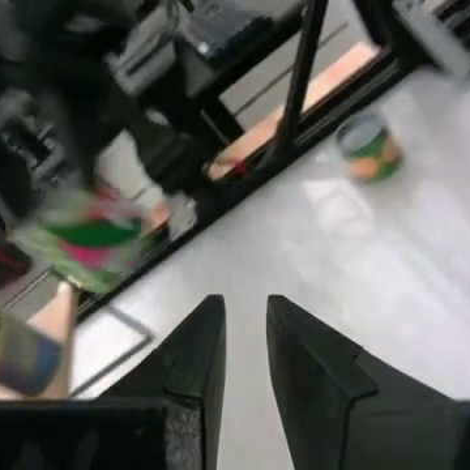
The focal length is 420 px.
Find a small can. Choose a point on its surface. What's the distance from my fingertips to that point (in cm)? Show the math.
Where the fingertips would meet: at (246, 313), depth ~ 11.0 cm
Small can: at (367, 144), depth ~ 47.6 cm
Ahead = object depth - fingertip depth = 47.6 - 11.0 = 36.6 cm
Right of the fingertips ~ 17.0 cm
Down from the fingertips ~ -12.6 cm
Distance = sqrt(ahead**2 + right**2 + down**2) = sqrt(36.6**2 + 17.0**2 + (-12.6)**2) = 42.3 cm
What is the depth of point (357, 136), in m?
0.493
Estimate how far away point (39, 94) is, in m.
0.233
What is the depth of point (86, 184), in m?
0.239
